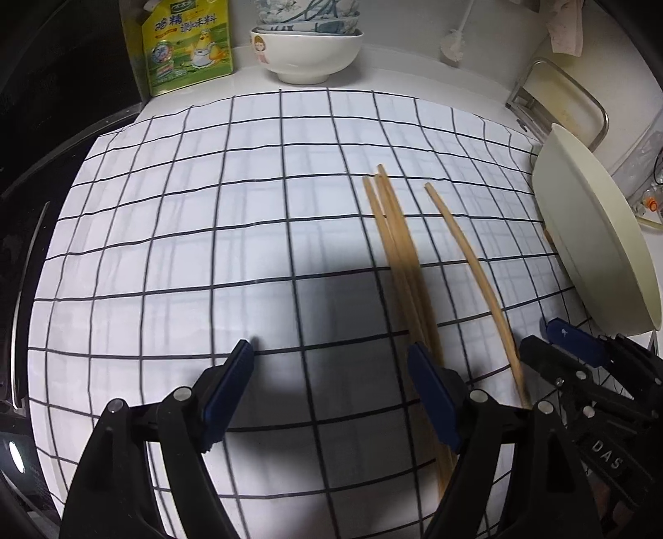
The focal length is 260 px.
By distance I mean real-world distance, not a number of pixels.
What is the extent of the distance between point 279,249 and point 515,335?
171 mm

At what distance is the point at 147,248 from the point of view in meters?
0.135

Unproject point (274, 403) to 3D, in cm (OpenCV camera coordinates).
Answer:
(-2.7, 6.1, 11.2)

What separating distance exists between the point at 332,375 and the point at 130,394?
11.7 centimetres

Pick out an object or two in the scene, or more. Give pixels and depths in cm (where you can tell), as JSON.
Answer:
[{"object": "single chopstick", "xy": [468, 257], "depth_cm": 16.2}, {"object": "cream bowl", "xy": [601, 249]}, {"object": "checked cloth", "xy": [207, 207], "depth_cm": 15.2}, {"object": "dark appliance", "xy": [41, 125]}, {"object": "yellow-green pouch", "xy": [187, 46]}, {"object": "metal rack", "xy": [560, 95]}]

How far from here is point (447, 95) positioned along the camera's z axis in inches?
11.84

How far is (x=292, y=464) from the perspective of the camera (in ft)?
0.327

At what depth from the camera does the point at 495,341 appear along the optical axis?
5.46 inches

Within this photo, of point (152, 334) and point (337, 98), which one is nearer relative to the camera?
point (152, 334)

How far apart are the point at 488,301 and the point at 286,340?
0.133 m

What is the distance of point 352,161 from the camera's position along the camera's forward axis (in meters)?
0.184

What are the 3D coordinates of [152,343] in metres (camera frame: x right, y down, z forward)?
(-0.100, 0.037, 0.113)

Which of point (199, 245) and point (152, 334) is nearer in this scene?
point (152, 334)

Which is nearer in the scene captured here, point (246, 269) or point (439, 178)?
point (246, 269)

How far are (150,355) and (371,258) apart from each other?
142mm

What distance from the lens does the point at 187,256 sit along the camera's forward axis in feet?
0.450

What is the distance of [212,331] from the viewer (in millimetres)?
122

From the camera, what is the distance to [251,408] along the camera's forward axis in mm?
109
